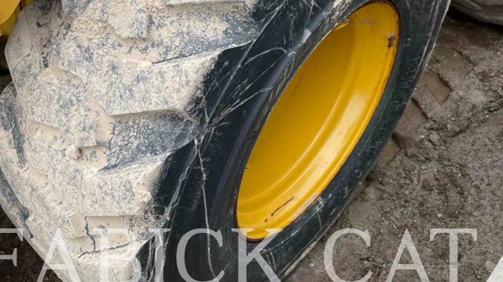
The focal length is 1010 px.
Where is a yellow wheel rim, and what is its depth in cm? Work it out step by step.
Location: (317, 120)
Edges: (246, 236), (390, 2)
Span in pixels = √((390 − 246)² + (236 − 2)²) = 275 px
Actual span ≈ 47.6 cm
Distance from the camera = focal length × actual span ÷ span in pixels = 1010 × 47.6 ÷ 275 = 174.8 cm
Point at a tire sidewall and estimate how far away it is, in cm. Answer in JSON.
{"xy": [257, 88], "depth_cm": 131.4}
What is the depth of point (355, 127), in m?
1.775
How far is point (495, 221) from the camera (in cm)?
195.2
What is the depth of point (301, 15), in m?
1.311
